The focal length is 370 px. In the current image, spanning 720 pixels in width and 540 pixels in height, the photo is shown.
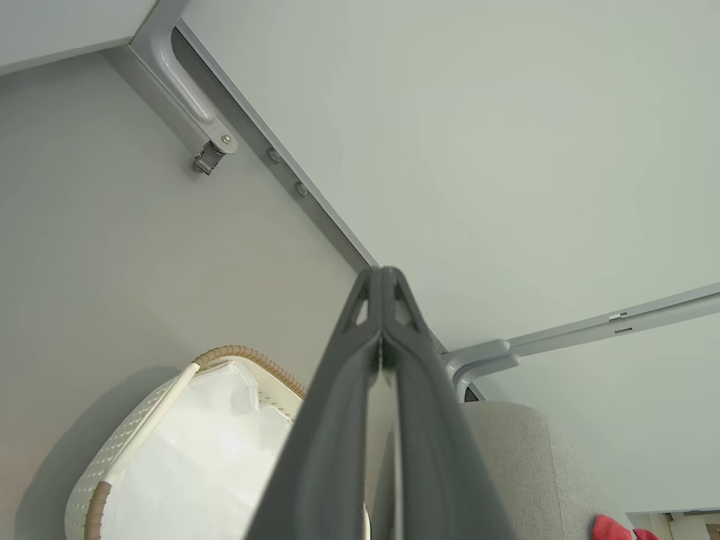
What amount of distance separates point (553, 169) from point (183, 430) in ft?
2.154

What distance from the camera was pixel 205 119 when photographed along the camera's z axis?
22.49 inches

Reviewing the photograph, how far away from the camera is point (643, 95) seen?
0.497m

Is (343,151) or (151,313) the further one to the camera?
(343,151)

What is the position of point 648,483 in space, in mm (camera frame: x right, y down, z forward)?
(912, 677, 1113)

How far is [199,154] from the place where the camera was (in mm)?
578

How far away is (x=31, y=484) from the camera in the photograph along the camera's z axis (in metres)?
0.346

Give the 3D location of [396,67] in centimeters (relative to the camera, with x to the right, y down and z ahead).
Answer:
(5.8, -31.8, 56.1)

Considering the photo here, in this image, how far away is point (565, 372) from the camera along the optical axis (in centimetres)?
89.9

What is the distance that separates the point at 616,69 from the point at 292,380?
1.999 ft

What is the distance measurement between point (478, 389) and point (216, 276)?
2.577 feet

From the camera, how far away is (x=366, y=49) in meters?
0.553

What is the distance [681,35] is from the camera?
17.33 inches

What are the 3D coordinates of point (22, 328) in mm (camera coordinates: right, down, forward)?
(-355, 61, 381)

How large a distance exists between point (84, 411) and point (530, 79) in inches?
28.24

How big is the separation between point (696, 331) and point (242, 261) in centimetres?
92.1

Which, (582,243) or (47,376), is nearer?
(47,376)

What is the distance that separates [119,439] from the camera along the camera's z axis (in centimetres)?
32.0

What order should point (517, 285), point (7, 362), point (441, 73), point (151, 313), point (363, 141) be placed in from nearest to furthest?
point (7, 362)
point (151, 313)
point (441, 73)
point (363, 141)
point (517, 285)

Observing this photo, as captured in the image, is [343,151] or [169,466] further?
[343,151]

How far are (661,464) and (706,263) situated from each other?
2.493 feet

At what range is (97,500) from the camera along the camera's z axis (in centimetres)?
27.0

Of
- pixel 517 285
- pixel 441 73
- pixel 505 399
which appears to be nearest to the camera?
pixel 441 73
